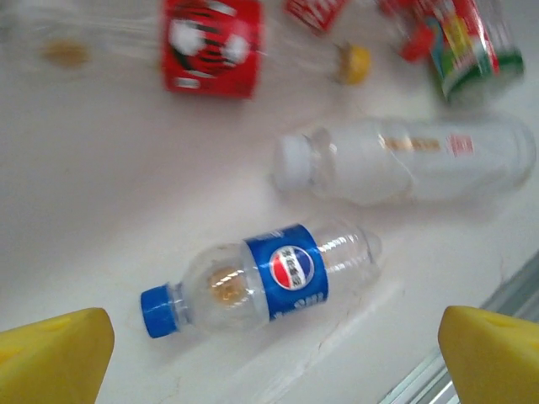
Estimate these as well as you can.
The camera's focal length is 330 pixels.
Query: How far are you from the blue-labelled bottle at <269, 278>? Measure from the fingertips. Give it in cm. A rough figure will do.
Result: Estimated at 10 cm.
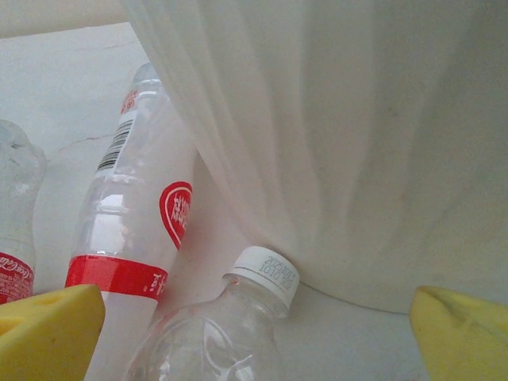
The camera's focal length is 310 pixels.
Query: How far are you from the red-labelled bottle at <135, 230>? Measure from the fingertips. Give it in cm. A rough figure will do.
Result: Estimated at 8 cm.
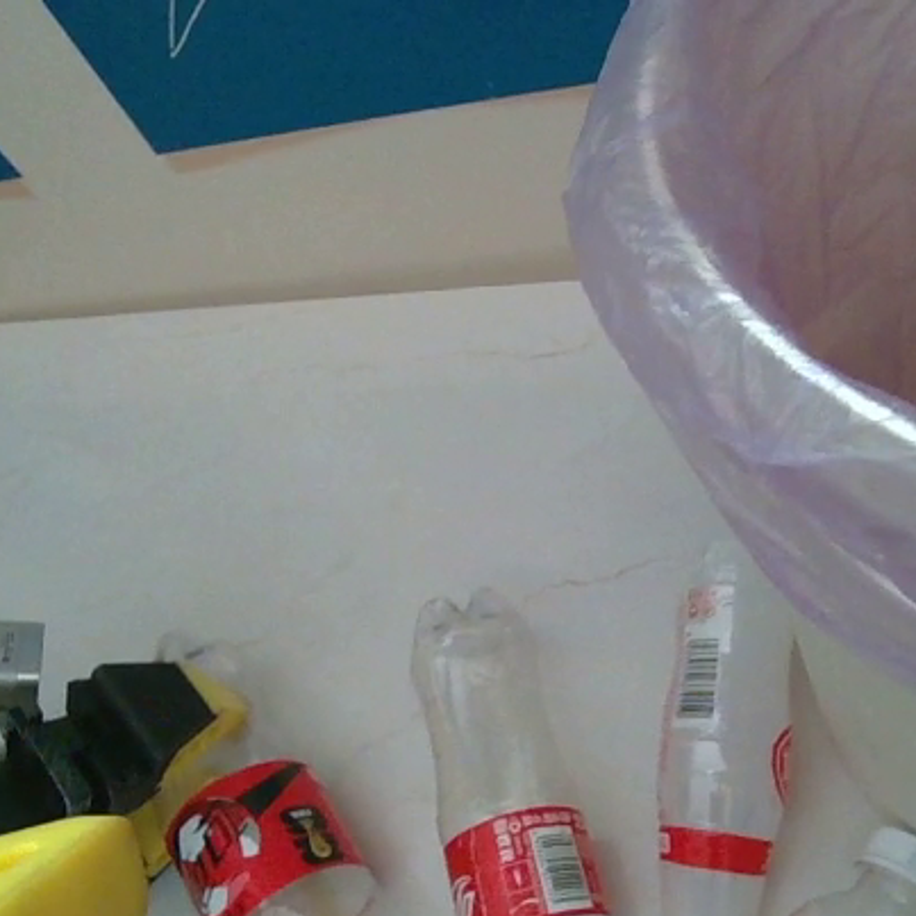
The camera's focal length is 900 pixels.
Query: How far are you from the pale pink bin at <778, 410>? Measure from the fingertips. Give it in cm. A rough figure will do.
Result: Estimated at 8 cm.
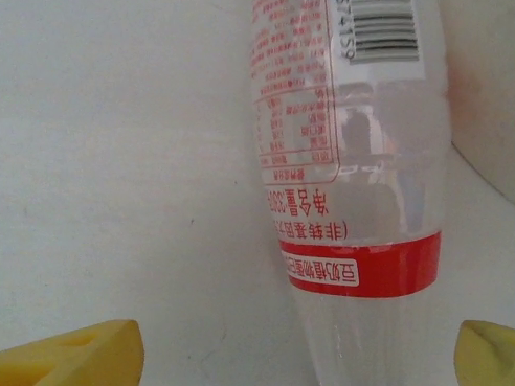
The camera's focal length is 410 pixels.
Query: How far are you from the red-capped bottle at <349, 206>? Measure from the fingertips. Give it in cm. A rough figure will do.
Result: Estimated at 3 cm.
